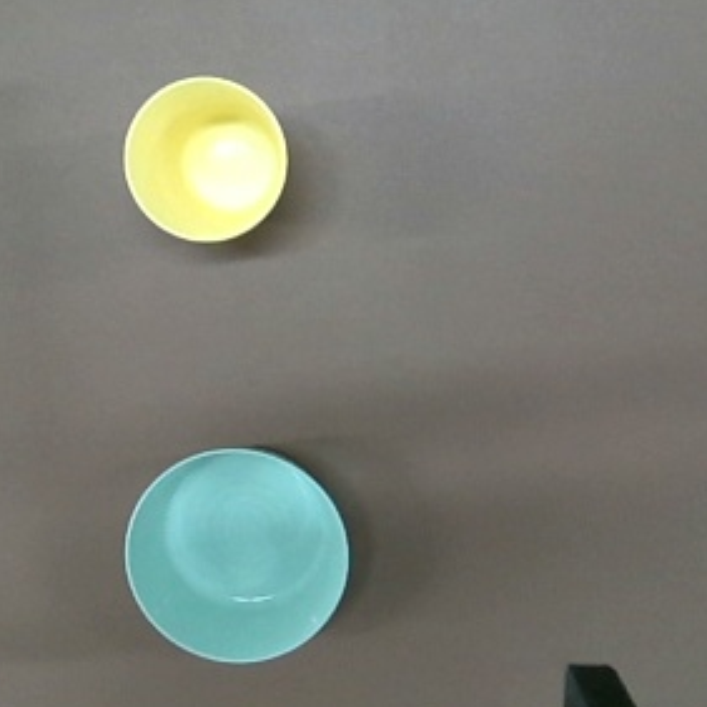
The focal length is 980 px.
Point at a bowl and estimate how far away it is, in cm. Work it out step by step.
Position in the image: (236, 557)
Edges: (126, 556), (349, 556)
Size in the image = 349 - 126 = 223 px
Actual size: about 12.5 cm
Depth = focal length * actual size / size in the image = 980 * 12.5 / 223 = 54.9 cm
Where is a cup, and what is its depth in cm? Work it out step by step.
Position in the image: (206, 159)
Edges: (205, 76), (205, 241)
Size in the image = 241 - 76 = 165 px
Actual size: about 8.6 cm
Depth = focal length * actual size / size in the image = 980 * 8.6 / 165 = 51.1 cm
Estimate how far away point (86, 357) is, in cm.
55.6
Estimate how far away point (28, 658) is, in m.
0.59
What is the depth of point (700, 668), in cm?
57.7
